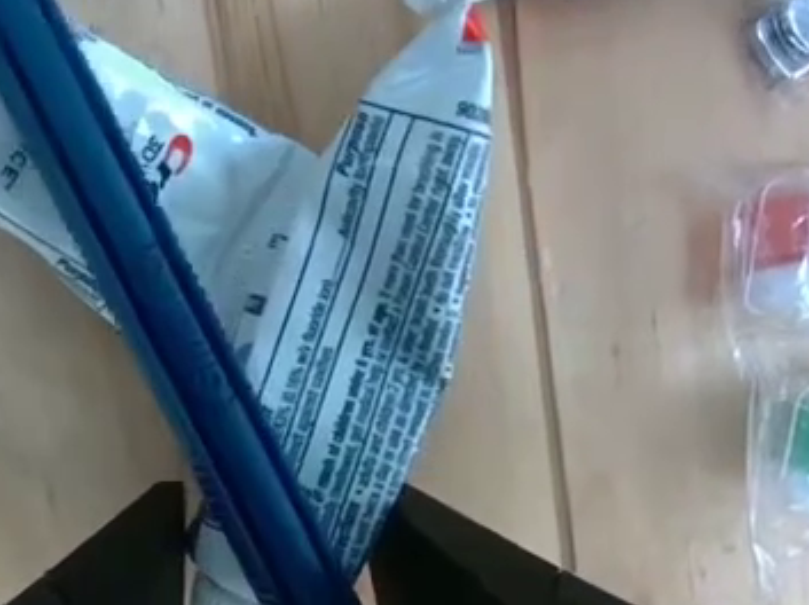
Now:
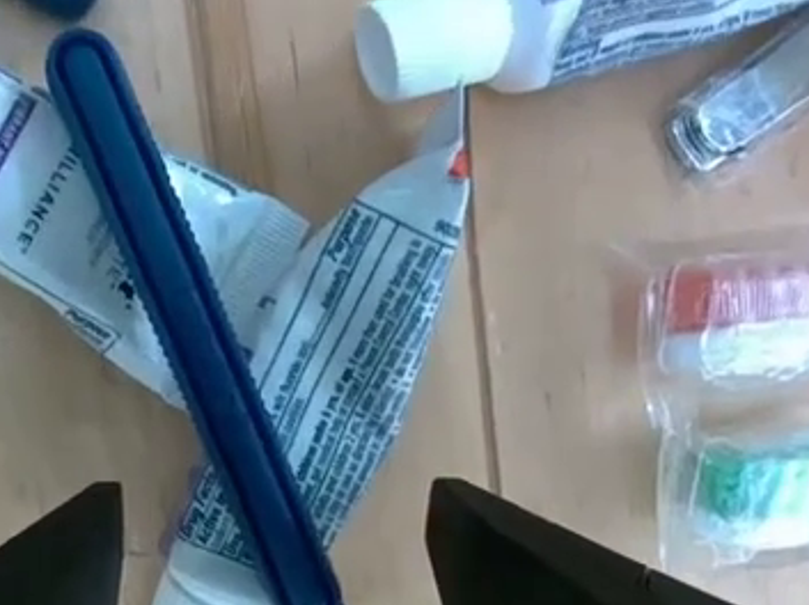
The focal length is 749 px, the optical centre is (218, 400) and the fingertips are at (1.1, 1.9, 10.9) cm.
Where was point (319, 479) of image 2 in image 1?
[360, 439]
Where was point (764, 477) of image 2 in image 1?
out of view
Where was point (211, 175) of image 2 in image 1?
[227, 111]
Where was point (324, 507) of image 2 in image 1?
[370, 473]
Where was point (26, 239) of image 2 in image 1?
[11, 174]
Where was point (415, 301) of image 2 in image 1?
[447, 207]
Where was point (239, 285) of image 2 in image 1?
[256, 230]
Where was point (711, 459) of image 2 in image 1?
out of view
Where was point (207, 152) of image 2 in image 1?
[220, 86]
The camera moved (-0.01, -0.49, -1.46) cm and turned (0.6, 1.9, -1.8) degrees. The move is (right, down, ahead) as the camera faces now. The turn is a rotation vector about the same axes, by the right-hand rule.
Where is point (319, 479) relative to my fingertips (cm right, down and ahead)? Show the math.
In image 1: (360, 439)
Lens distortion: small
Without the rotation = (360, 439) rotated by (-0.6, -1.9, 1.8) degrees = (333, 451)
Parallax in y = 451 - 479 = -28 px
Pixels from centre = 451 - 400 = 51 px
Depth = (focal length * move down - pixels from centre * move ahead) / parallax = (749 * (-0.49) - 51 * (-1.46)) / (-28) = (-367.01 - (-74.46)) / (-28) = -292.55 / (-28) = 10.4 cm
Right of the camera = (x - centre x) * depth / focal length = (319 - 218) * 10.4 / 749 = 1.4 cm
Down from the camera = (y - centre y) * depth / focal length = (479 - 400) * 10.4 / 749 = 1.1 cm
From the fingertips = (right, down, depth) - fingertips = (1.4, 1.1, 10.4) - (1.1, 1.9, 10.9) = (0.3, -0.8, -0.5) cm
If I closed now, would that point be between the fingertips? yes
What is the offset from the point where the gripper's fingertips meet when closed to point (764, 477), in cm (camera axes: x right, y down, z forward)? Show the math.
In image 1: out of view, so can't triangulate
Depth ~ 12.9 cm
Right of the camera = (x - centre x) * depth / focal length = (764 - 218) * 12.9 / 749 = 9.4 cm
Down from the camera = (y - centre y) * depth / focal length = (477 - 400) * 12.9 / 749 = 1.3 cm
From the fingertips = (right, down, depth) - fingertips = (9.4, 1.3, 12.9) - (1.1, 1.9, 10.9) = (8.3, -0.6, 2.0) cm
If I closed now, would that point be between the fingertips? no
